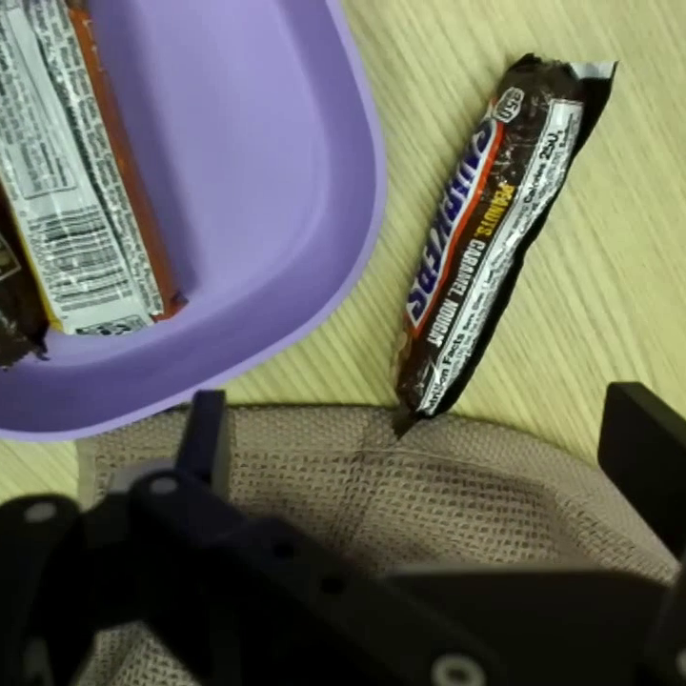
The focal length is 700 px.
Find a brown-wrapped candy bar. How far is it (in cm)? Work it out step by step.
Position in the image: (551, 96)
Opposite edges: (400, 400), (566, 62)
Span in the image = sqrt((566 - 400)^2 + (400 - 62)^2) = 377 px
Actual span ≈ 12.3 cm
Depth = focal length * actual span / span in the image = 700 * 12.3 / 377 = 22.8 cm
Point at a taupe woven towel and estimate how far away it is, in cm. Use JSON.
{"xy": [466, 494], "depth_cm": 28.2}
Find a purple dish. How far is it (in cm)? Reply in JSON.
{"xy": [237, 72], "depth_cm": 22.9}
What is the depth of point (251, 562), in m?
0.087
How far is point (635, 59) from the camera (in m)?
0.237
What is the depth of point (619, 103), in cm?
24.3
